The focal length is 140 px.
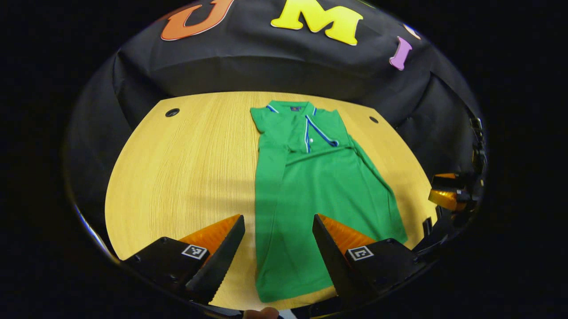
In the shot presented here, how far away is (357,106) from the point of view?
59.1 centimetres

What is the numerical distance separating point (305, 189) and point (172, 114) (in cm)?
47.6

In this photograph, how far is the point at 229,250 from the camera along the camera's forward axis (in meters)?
0.089

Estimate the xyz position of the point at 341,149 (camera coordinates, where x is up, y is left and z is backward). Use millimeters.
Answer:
(34, -148, -332)

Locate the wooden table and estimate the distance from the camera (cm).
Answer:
(186, 173), 22.9 cm

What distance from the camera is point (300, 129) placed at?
1.160 feet

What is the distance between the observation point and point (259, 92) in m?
0.498

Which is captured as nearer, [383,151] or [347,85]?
[383,151]

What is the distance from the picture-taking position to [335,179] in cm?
27.3

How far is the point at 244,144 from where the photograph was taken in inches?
11.89

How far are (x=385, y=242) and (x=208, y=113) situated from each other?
0.474m

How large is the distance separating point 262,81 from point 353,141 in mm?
410

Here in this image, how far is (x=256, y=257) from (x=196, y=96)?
598mm

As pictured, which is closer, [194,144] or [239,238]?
[239,238]

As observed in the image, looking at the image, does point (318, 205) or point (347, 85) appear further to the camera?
point (347, 85)

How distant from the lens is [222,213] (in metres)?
0.200

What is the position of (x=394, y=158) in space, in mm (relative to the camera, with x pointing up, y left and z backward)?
(10, -378, -370)

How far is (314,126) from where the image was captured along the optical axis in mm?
374
